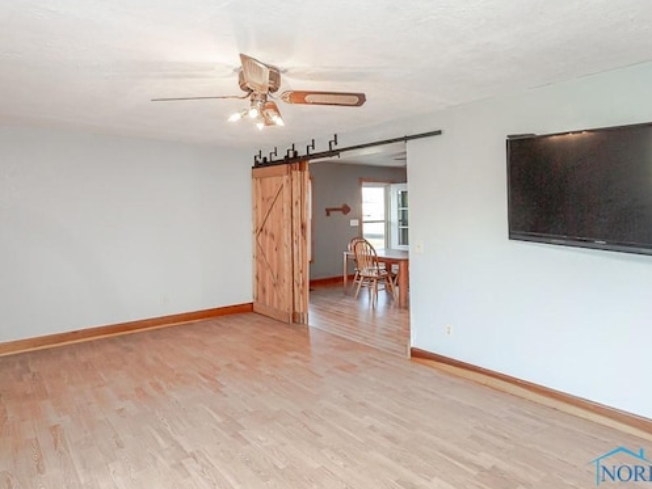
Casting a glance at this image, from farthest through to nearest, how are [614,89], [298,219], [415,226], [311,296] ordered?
1. [311,296]
2. [298,219]
3. [415,226]
4. [614,89]

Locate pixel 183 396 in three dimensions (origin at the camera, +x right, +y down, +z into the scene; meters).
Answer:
(-1.12, 1.19, 3.28)

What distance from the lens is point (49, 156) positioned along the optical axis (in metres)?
4.52

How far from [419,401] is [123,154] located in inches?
168

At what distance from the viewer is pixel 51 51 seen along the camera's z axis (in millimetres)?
2358

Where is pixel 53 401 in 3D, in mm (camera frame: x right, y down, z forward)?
(-2089, 1205, 3186)

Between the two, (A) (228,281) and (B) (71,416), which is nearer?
(B) (71,416)

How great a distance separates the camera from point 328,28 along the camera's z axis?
2130mm

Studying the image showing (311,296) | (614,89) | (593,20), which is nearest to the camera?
(593,20)

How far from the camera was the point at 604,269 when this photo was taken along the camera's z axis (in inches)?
115

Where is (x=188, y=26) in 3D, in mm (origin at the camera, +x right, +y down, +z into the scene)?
(-679, -1071, 2086)

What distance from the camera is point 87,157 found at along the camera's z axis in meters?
4.76

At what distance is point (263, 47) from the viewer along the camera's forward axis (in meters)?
2.36

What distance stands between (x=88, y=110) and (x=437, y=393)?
377 centimetres

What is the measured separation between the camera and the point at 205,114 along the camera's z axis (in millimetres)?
3872

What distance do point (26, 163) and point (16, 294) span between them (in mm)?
1380

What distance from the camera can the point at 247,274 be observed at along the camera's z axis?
20.3 ft

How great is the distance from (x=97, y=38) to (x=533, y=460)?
3313 mm

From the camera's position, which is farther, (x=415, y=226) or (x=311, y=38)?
(x=415, y=226)

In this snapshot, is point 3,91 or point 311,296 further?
point 311,296

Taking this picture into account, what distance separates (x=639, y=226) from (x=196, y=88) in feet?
9.96

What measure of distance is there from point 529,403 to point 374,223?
623cm

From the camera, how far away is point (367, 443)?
2590mm
